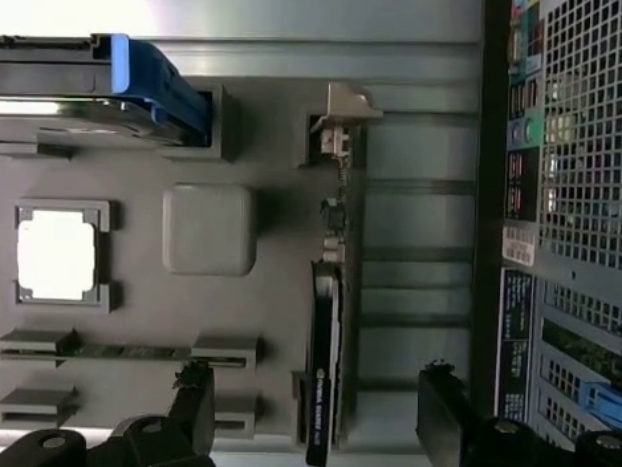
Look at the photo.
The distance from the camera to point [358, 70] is 301 millimeters.
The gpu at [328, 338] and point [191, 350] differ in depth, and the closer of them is the gpu at [328, 338].
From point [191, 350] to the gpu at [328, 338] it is 92 millimeters.
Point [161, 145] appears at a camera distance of 253 millimeters.
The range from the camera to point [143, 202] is 299 millimeters.
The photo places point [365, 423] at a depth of 322 millimeters.
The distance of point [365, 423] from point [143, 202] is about 188 millimeters.
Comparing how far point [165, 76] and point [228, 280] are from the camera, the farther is point [228, 280].
